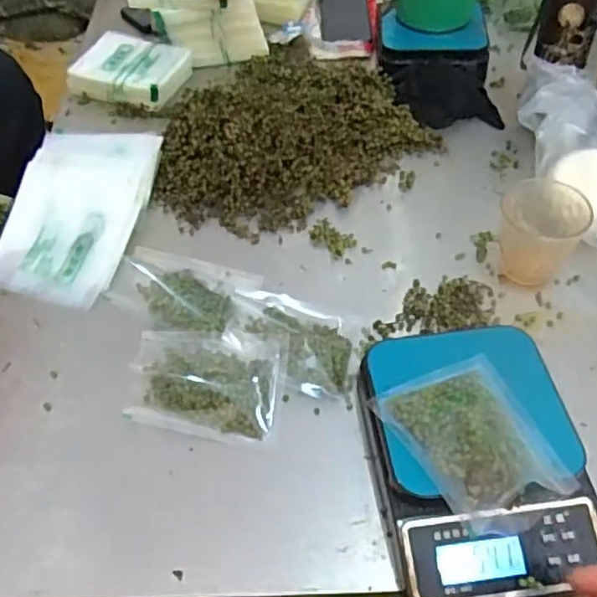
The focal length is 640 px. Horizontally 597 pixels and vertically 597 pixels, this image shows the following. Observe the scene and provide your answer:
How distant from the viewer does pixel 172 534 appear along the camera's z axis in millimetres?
500

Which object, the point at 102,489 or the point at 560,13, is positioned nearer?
the point at 102,489

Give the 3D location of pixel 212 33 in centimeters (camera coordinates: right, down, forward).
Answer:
(-12.4, -38.1, 91.9)

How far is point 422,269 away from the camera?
26.65 inches

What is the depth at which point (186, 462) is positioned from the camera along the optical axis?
54.0cm

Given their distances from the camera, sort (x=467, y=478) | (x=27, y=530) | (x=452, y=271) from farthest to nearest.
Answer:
(x=452, y=271)
(x=27, y=530)
(x=467, y=478)

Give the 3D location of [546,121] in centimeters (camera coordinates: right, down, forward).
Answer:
(24.9, -17.7, 64.2)

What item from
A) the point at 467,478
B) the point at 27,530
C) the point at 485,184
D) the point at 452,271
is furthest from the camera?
the point at 485,184

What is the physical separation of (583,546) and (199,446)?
1.009ft

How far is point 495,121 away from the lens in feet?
2.700

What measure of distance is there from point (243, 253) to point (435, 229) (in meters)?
0.216

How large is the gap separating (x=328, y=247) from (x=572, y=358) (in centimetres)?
26.9

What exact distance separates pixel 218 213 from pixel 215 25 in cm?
34.5

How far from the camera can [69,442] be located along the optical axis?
0.553 m

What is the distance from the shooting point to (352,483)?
1.726 feet

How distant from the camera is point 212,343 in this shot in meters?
0.597

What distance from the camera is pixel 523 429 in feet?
1.528

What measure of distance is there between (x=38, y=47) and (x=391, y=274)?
64.62 inches

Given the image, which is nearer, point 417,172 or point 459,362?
point 459,362

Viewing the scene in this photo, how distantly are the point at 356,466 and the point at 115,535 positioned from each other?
201 millimetres

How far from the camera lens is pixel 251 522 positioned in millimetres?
509

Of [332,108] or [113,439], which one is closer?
[113,439]

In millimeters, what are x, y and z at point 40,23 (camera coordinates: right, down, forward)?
(-750, -799, 1852)
